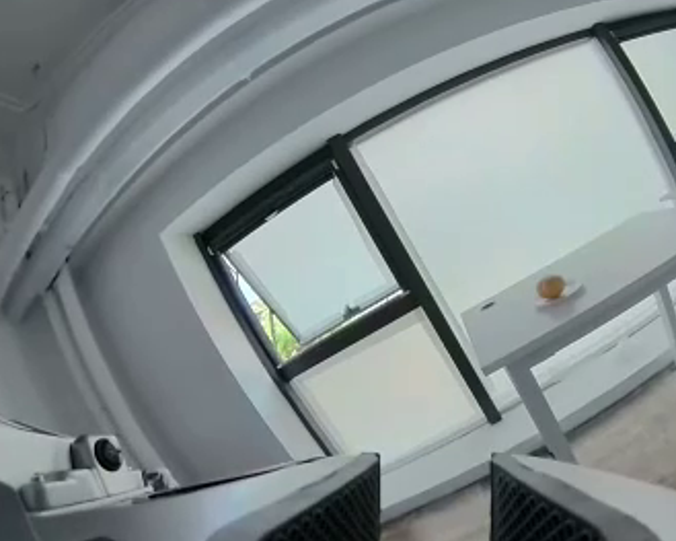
I'm checking: the surface at x=374, y=149 further than 4 m from the camera? True or false?
false
I'm checking: the surface at x=245, y=414 further than 2 m from the camera? True or false?
false
I'm checking: the surface at x=381, y=62 further than 1.9 m from the camera? True or false?
false
I'm checking: the surface at x=438, y=83 further than 3 m from the camera? True or false?
false
I'm checking: the surface at x=165, y=235 further than 3 m from the camera? True or false?
false
I'm checking: the surface at x=598, y=196 further than 0.52 m from the camera? True or false?
true
